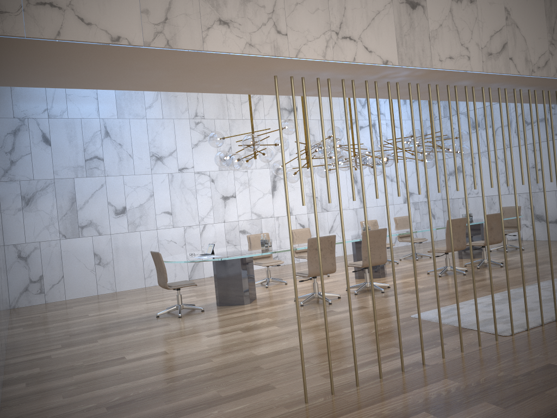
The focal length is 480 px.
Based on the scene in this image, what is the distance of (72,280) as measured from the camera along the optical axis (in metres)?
9.97

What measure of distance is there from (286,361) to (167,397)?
118 centimetres

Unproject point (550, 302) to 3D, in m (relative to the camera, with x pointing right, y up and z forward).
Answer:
(3.30, -1.13, 5.87)

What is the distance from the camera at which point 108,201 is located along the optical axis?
10381 mm

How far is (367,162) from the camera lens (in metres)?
8.50

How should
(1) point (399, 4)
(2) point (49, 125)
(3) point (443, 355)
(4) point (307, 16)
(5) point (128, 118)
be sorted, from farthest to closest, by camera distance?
(5) point (128, 118) > (2) point (49, 125) > (3) point (443, 355) > (1) point (399, 4) > (4) point (307, 16)

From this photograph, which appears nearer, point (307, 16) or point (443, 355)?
point (307, 16)

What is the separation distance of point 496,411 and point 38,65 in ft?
12.1

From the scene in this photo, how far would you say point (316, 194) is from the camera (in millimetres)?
12922

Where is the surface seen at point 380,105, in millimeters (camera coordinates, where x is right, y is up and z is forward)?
(2985, 3017, 14118)

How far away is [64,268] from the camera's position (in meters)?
9.91

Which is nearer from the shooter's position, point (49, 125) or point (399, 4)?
point (399, 4)

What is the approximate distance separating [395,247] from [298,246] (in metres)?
7.29

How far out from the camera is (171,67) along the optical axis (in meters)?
3.32

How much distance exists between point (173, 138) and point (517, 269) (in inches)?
300

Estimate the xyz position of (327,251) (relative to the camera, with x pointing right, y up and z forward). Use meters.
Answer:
(0.73, -0.63, 7.17)

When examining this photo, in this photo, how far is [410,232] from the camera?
4165 millimetres

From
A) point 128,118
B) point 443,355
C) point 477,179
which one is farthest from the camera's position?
point 477,179

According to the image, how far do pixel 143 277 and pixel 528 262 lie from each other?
7885 millimetres

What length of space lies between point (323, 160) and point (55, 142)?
21.6ft

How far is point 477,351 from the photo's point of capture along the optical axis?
14.4 feet

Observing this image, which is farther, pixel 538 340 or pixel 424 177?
pixel 424 177

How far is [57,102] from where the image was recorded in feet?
32.8
